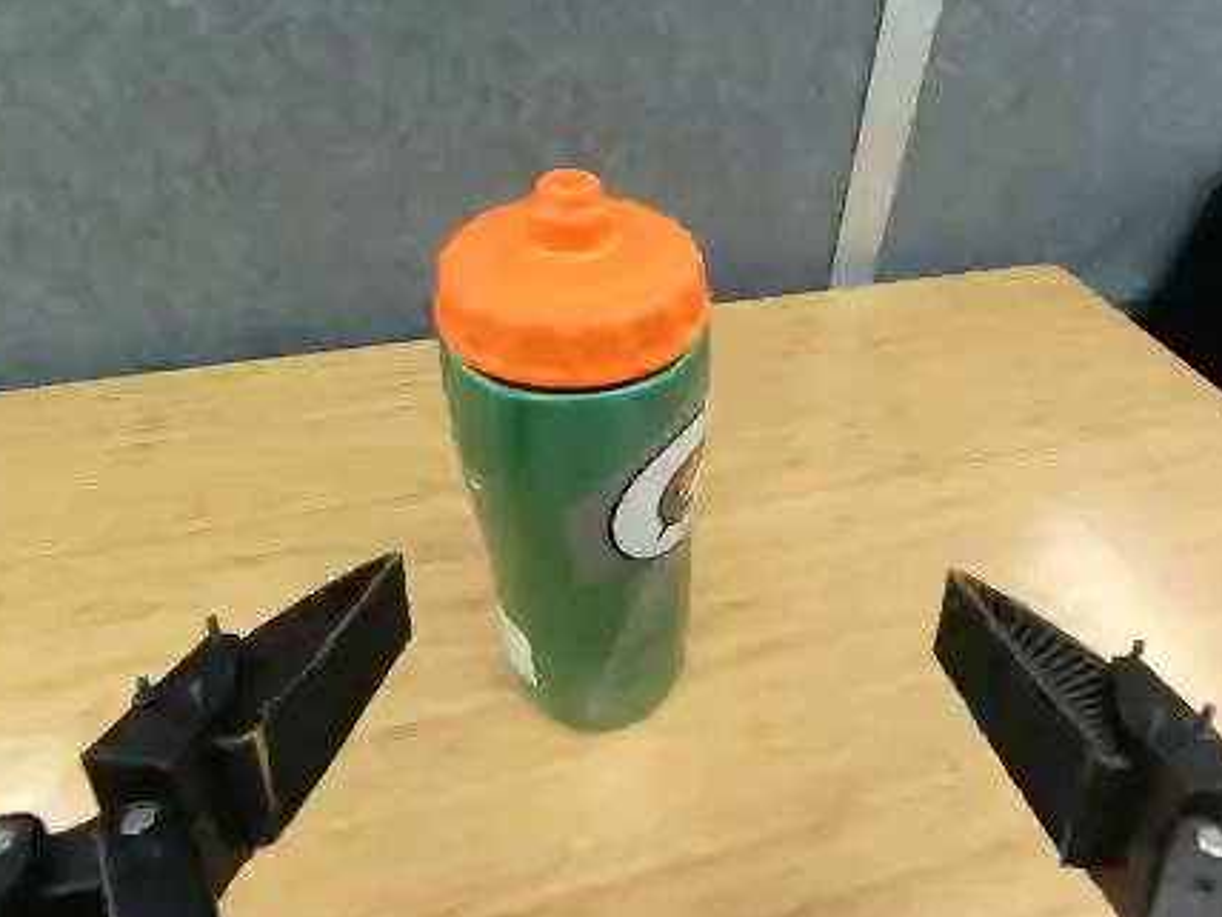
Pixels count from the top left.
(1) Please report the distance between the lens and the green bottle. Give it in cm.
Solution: 15.0 centimetres
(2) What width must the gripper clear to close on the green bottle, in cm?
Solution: 6.4 centimetres
